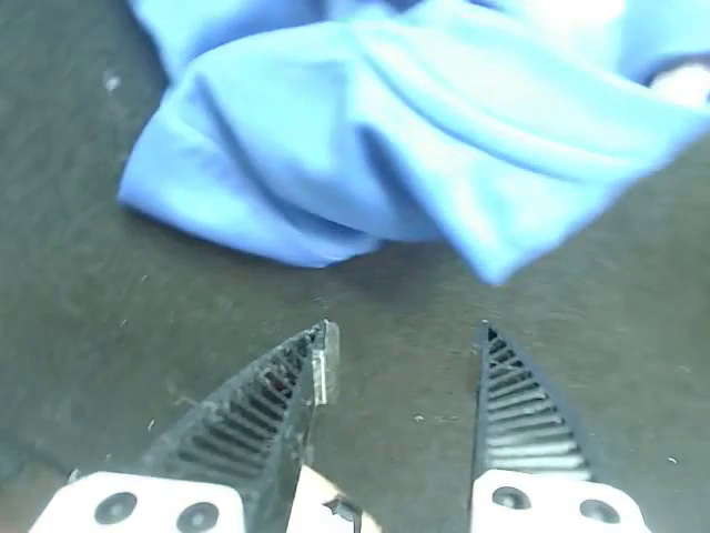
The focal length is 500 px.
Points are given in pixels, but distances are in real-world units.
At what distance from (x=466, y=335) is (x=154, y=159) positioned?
12.7 cm

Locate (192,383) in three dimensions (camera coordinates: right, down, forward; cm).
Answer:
(-6.1, 4.9, 19.7)

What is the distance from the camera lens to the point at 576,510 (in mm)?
74

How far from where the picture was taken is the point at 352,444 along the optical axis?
206 millimetres

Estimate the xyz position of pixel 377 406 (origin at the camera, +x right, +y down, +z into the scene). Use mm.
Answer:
(11, 59, 201)

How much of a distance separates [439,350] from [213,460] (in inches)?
4.82

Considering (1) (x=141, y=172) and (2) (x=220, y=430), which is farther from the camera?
(1) (x=141, y=172)

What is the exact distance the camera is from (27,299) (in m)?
0.187

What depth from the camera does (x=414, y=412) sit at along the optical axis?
202 millimetres

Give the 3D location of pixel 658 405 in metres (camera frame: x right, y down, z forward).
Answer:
(0.124, 0.059, 0.203)

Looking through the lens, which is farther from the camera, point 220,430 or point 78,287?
point 78,287

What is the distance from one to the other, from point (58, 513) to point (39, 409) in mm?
156

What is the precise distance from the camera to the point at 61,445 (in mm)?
207

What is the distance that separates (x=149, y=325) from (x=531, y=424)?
0.146 meters

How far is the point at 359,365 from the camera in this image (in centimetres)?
19.5

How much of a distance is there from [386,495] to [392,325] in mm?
77

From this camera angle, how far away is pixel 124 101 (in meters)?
0.166

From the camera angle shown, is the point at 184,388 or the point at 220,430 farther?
the point at 184,388

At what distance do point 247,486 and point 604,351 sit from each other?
16.2 centimetres

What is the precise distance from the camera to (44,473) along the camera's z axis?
8.32 inches

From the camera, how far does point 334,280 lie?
0.186 metres
